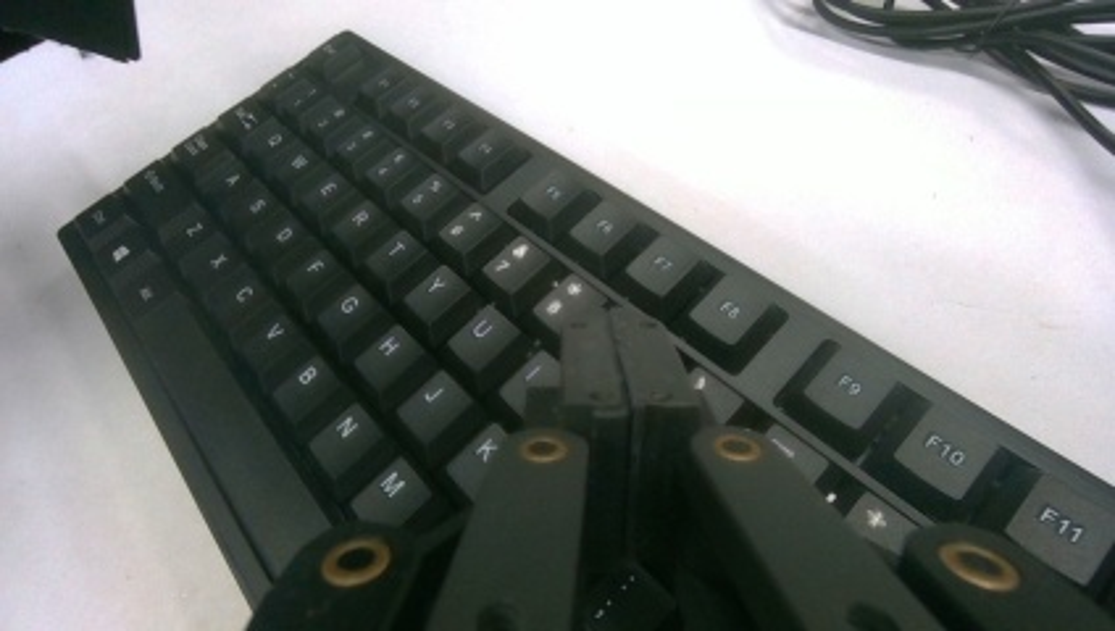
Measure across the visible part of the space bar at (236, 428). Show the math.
Physical span ≈ 1.7 cm
Edge pixels: (200, 450), (259, 416)
Span in pixels = √((259 - 200)² + (450 - 416)²) = 68 px
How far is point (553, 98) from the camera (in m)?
0.209
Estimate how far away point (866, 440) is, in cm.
10.7
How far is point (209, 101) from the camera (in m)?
0.246
